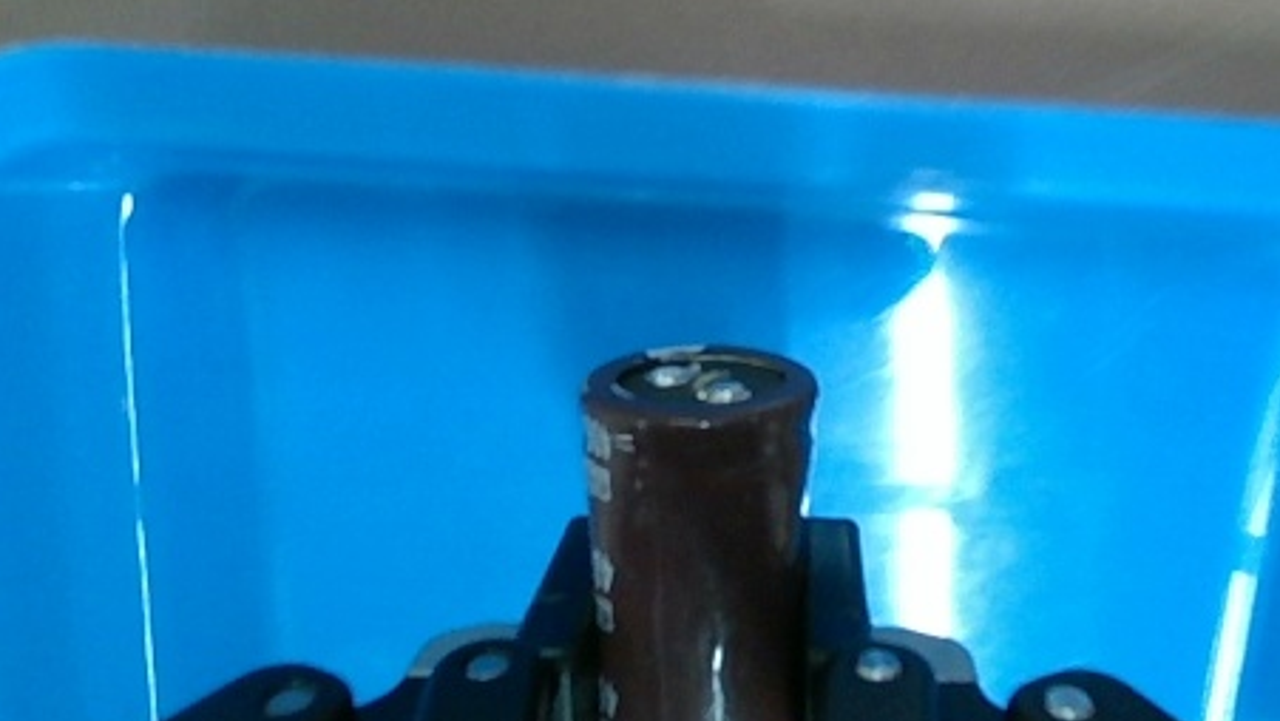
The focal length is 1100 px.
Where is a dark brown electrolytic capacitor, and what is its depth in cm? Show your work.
Location: (696, 430)
Opposite edges: (597, 611), (798, 611)
Size in the image = 798 - 597 = 201 px
True size ≈ 2.3 cm
Distance from the camera = focal length · true size / size in the image = 1100 · 2.3 / 201 = 12.6 cm
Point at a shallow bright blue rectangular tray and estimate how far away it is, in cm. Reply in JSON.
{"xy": [1176, 387], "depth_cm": 20.4}
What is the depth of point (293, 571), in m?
0.21
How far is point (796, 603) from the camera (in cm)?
12.7
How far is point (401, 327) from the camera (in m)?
0.20
